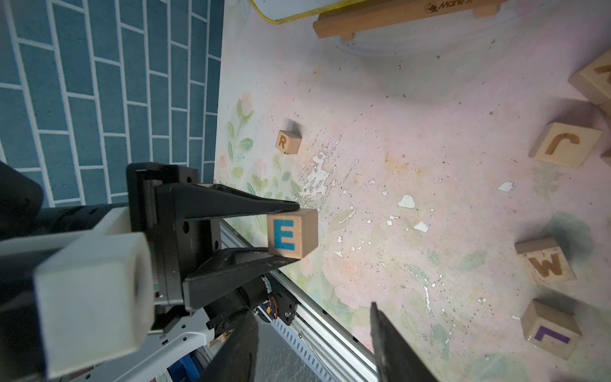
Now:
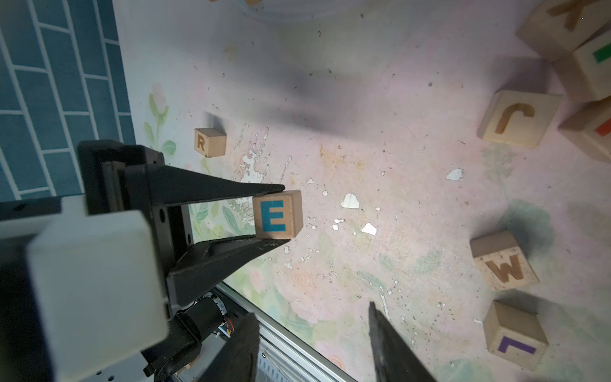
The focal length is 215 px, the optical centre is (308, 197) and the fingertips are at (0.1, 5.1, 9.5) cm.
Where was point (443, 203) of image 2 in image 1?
[493, 210]
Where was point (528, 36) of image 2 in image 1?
[578, 84]
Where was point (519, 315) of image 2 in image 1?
[557, 313]
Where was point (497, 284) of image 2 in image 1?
[537, 278]
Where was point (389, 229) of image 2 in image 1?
[440, 228]
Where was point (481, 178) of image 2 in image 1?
[529, 191]
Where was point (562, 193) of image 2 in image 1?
[602, 209]
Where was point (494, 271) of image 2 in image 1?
[536, 267]
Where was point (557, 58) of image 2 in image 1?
[601, 102]
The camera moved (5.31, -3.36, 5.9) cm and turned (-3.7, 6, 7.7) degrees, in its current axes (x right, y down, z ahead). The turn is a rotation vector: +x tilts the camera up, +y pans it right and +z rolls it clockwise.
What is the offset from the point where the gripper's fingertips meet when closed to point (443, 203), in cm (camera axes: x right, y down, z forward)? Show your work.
Match in image 1: (493, 210)
Lens distortion: small
With the camera's turn undone = (493, 210) rotated by (3.7, -6, -7.7) degrees = (456, 174)
Disparity in y = 174 - 203 = -29 px
Pixels from centre = 174 - 197 = -23 px
Depth = (focal length * move down - pixels from centre * move ahead) / disparity = (215 * (-3.36) - (-23) * 5.9) / (-29) = (-722.4 - (-135.7)) / (-29) = -586.7 / (-29) = 20.2 cm
Right of the camera = (x - centre x) * depth / focal length = (443 - 308) * 20.2 / 215 = 12.7 cm
Down from the camera = (y - centre y) * depth / focal length = (203 - 197) * 20.2 / 215 = 0.6 cm
Offset = (right, down, depth) - fingertips = (12.7, 0.6, 20.2) - (0.1, 5.1, 9.5) = (12.6, -4.5, 10.7) cm
Between the fingers? no
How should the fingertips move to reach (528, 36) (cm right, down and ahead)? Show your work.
Match in image 1: (578, 84)
Lens distortion: small, but non-square pixels can throw off triangulation
Depth by eye ≈ 13.2 cm
Right of the camera ≈ 13.5 cm
Down from the camera ≈ -9.3 cm
Offset = (right, down, depth) - fingertips = (13.5, -9.3, 13.2) - (0.1, 5.1, 9.5) = (13.4, -14.4, 3.7) cm
Between the fingers? no
